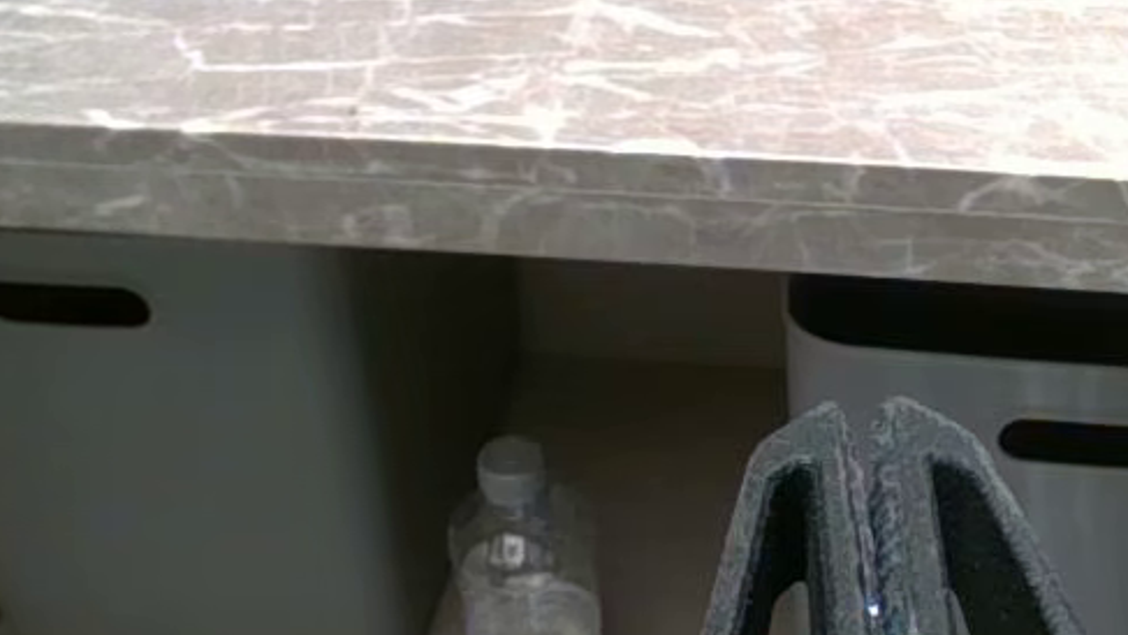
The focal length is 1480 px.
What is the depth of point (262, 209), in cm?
44.6
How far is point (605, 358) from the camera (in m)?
1.058
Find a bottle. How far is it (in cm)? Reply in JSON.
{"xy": [522, 524], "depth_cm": 70.3}
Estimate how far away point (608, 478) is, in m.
0.975
